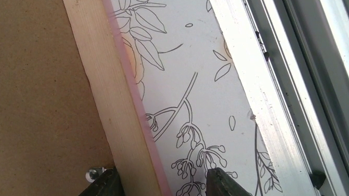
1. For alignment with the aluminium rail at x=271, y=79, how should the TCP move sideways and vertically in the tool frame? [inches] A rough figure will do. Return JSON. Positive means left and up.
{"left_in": -2, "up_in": 1}
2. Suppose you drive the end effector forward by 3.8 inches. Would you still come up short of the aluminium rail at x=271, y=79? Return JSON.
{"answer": false}
